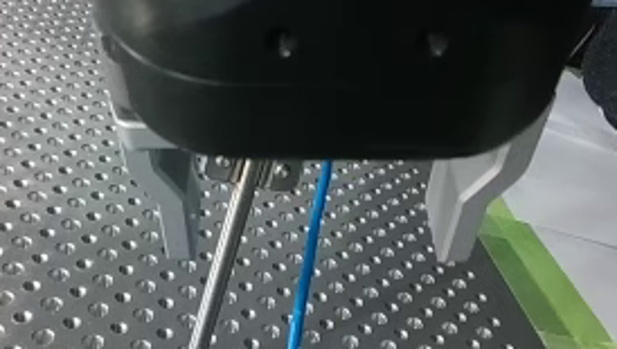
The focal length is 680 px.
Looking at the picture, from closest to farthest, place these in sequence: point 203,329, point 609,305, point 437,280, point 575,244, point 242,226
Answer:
point 242,226, point 203,329, point 437,280, point 609,305, point 575,244

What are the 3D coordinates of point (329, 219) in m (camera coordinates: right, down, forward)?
(0.013, 0.028, 0.419)

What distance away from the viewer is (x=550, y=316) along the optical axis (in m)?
0.399

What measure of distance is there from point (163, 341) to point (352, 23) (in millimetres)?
238

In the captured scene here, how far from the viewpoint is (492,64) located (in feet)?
0.293

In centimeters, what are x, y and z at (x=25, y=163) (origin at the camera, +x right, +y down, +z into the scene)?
(-15.9, -0.6, 37.8)

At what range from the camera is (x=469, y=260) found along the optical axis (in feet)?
1.399

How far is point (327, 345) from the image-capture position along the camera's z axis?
0.322 meters

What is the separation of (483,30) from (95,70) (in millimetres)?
460

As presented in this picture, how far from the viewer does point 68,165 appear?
388 millimetres

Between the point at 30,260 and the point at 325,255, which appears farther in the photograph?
the point at 325,255

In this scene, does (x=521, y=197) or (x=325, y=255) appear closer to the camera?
(x=325, y=255)

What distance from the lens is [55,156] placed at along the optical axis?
39.2 cm

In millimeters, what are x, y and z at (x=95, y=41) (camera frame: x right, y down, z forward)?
(-172, -107, 552)

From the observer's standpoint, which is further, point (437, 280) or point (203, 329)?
point (437, 280)

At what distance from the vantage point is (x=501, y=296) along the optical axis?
40.3 cm

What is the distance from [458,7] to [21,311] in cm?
25.6

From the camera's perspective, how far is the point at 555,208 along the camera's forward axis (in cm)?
53.9

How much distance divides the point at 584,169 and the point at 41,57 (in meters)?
0.482

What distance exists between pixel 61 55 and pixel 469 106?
1.553ft

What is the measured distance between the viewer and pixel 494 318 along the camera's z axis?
0.381 meters

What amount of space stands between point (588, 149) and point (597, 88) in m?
0.199

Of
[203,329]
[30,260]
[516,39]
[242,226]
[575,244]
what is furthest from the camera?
[575,244]
